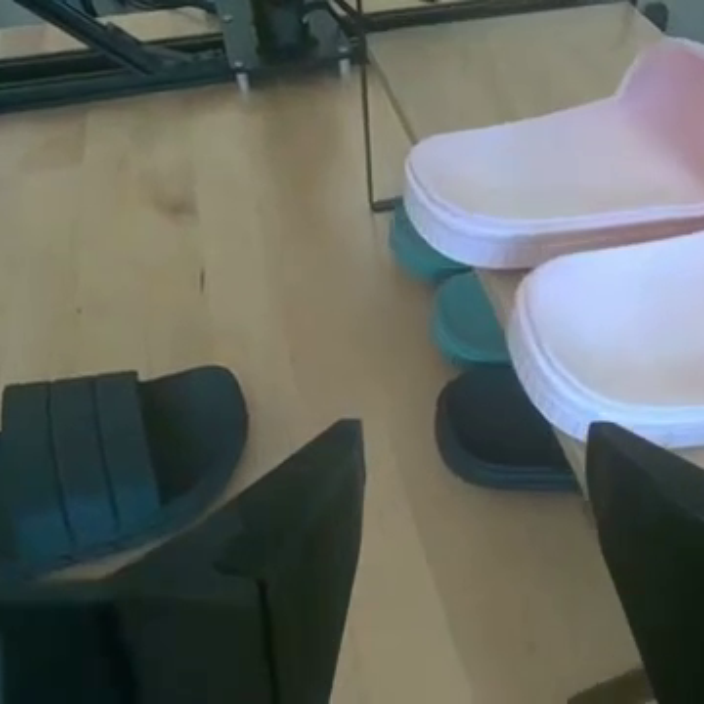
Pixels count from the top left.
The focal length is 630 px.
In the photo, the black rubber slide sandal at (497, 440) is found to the right of the gripper.
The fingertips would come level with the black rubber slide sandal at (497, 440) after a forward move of 8.9 in.
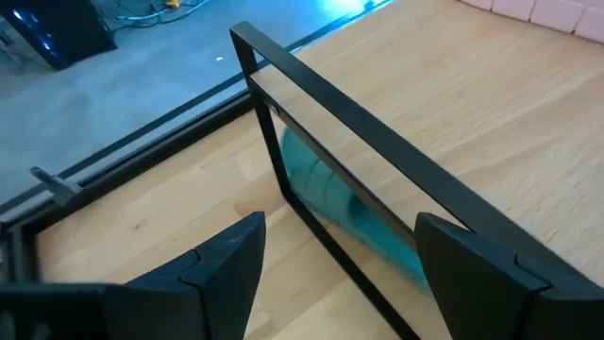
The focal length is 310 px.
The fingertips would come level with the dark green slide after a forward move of 6.9 in.
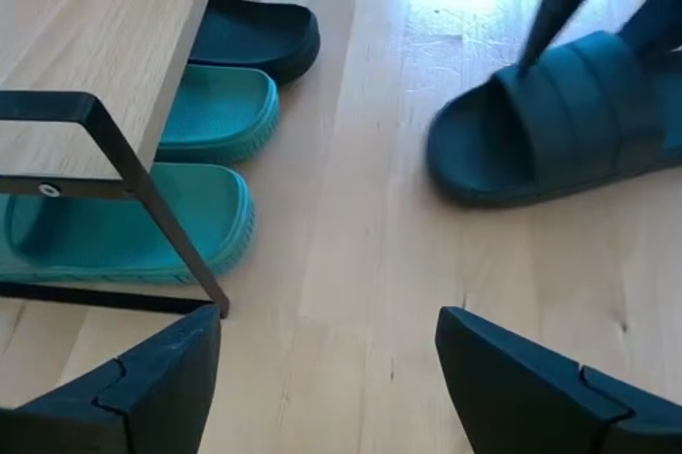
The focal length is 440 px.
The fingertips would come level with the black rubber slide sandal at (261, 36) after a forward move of 12.3 in.
